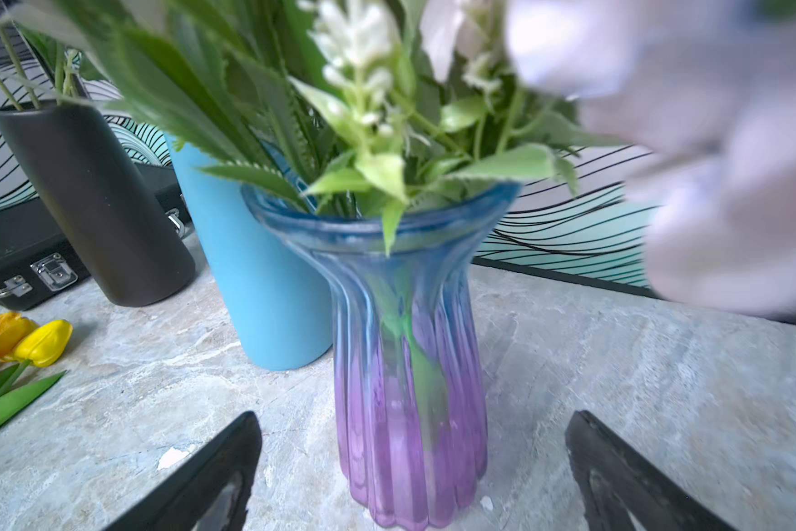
Rotate the picture so its right edge becomes the top. Is the yellow tulip at [51, 334] now above or below the blue vase at [275, 291]?
below
In a left-right flipped copy of this picture, which side would the blue vase at [275, 291] be on relative to the yellow tulip at [51, 334], left or right?
left
